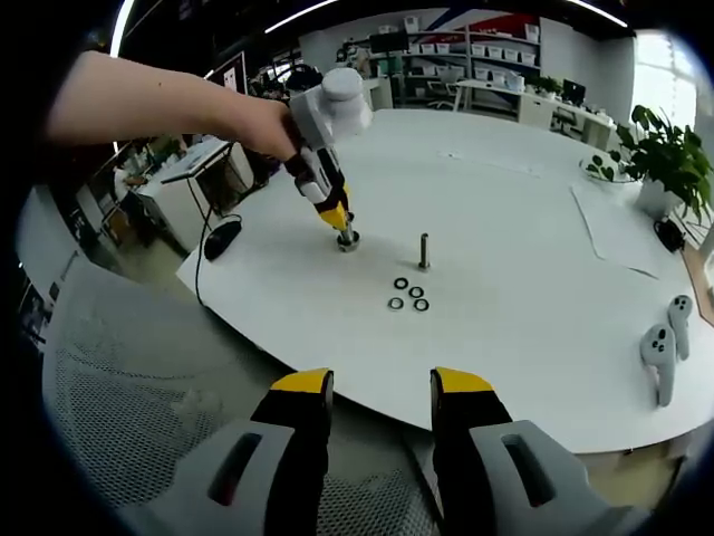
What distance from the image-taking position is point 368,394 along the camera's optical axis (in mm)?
223

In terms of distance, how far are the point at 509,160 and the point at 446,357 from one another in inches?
22.05

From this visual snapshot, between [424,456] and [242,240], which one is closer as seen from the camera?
[424,456]

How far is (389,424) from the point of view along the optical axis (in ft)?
0.654

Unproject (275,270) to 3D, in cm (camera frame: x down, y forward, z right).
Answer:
(0.5, 36.7, -16.0)

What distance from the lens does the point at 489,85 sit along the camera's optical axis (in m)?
1.951

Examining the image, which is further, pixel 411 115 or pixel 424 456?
pixel 411 115

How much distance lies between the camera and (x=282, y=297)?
12.90 inches

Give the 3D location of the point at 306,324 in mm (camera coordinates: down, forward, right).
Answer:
(74, 292, -85)

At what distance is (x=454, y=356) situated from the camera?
235 millimetres

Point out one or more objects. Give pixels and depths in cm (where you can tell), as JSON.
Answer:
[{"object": "controllers", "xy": [662, 352]}, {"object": "upright stud", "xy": [424, 249], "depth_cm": 29.3}, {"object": "potted plant", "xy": [663, 156]}, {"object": "grey mesh chair", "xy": [145, 381]}, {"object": "washers", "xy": [416, 292], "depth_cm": 29.9}]

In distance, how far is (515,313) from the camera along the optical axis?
0.251 meters

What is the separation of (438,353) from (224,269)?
40.1cm

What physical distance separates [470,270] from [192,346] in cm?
45.0

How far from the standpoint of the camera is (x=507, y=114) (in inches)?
125.16

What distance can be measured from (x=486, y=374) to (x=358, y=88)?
1.018ft

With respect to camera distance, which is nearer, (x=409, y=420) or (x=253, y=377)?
(x=409, y=420)

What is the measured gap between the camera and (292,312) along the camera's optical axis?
1.011 feet
